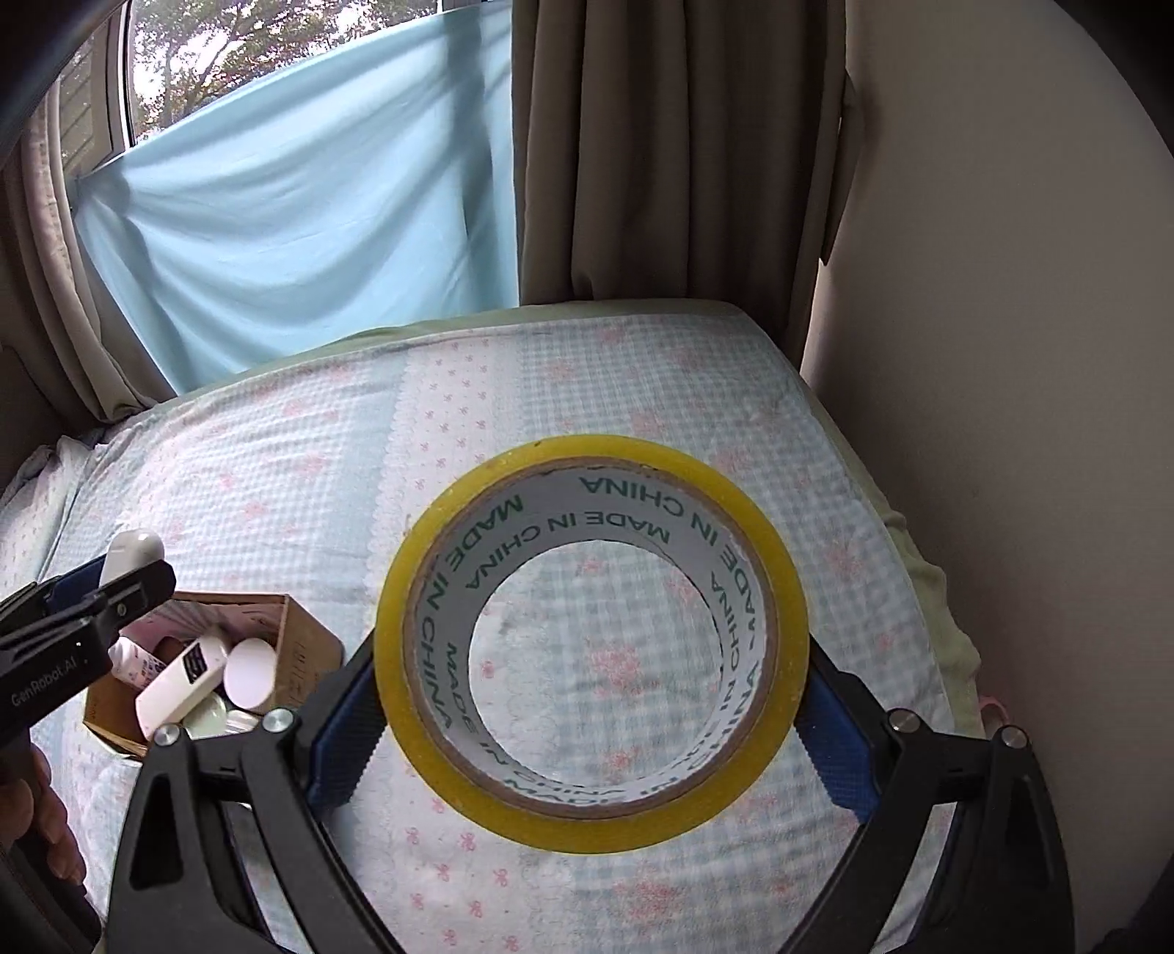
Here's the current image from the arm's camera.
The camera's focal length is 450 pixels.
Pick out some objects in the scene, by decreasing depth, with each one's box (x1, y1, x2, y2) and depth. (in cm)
- light blue cloth: [33, 302, 955, 954], 50.1 cm
- cardboard box: [83, 591, 343, 759], 30.4 cm

